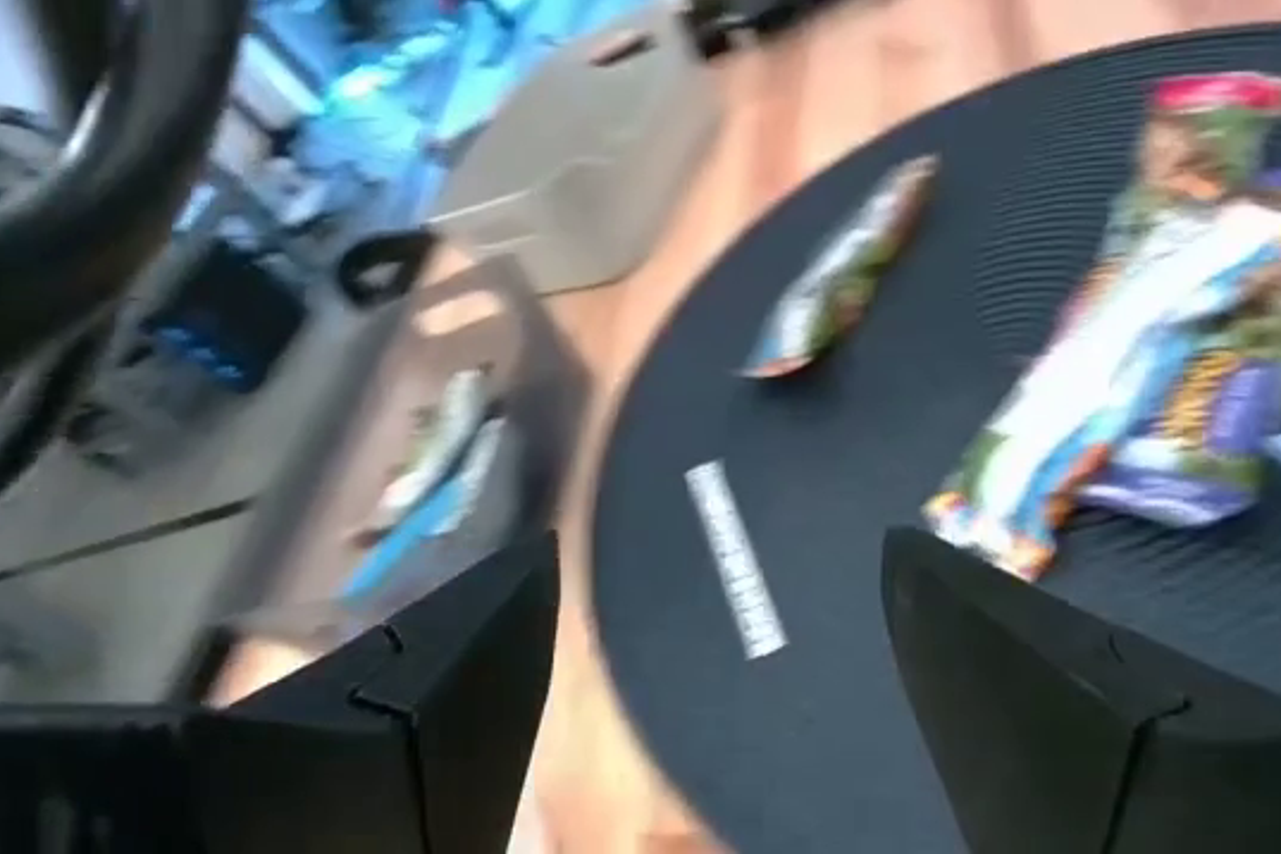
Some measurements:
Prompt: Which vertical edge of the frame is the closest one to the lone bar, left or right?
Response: right

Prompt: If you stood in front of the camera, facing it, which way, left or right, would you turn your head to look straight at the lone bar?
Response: left

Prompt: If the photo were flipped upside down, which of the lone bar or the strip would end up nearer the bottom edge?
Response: the lone bar

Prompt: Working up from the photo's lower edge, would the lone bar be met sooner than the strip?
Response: no

